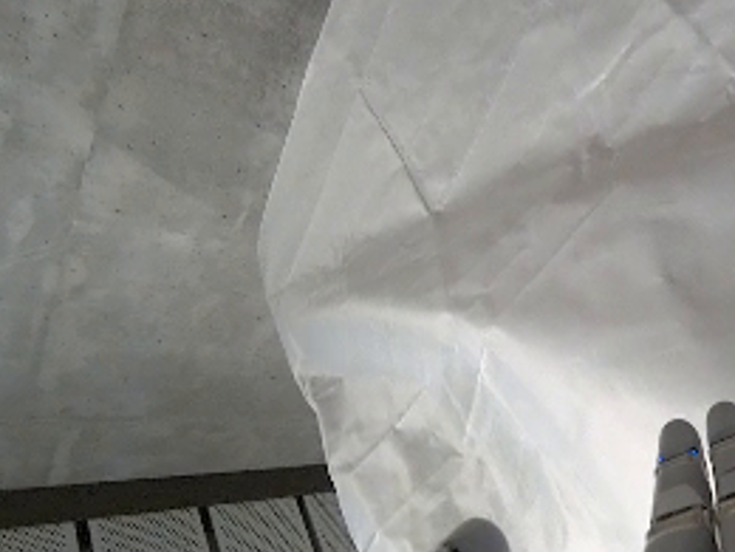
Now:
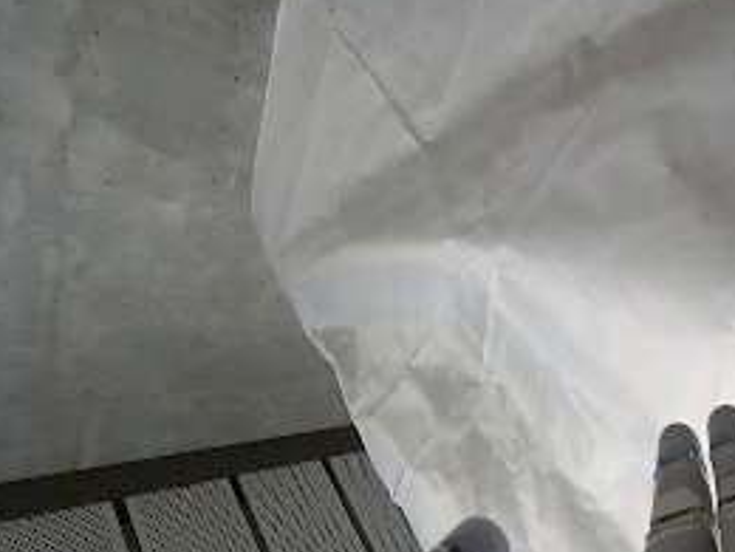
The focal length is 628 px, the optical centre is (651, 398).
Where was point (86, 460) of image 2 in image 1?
[54, 476]
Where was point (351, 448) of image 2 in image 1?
[327, 489]
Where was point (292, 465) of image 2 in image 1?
[266, 499]
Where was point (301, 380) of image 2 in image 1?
[284, 416]
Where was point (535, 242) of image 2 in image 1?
[528, 328]
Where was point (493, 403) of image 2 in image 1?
[471, 476]
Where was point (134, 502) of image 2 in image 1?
[97, 524]
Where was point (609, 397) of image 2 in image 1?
[585, 490]
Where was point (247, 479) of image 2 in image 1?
[217, 510]
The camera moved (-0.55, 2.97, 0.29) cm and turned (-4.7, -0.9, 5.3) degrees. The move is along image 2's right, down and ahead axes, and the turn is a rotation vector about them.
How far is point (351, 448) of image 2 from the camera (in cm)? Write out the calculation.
Match in image 1: (327, 489)
Lens distortion: small, but non-square pixels can throw off triangulation
Depth by eye: about 154.3 cm
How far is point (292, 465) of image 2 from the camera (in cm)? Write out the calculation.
Match in image 1: (266, 499)
Lens distortion: small, but non-square pixels can throw off triangulation
Depth by eye: about 143.2 cm
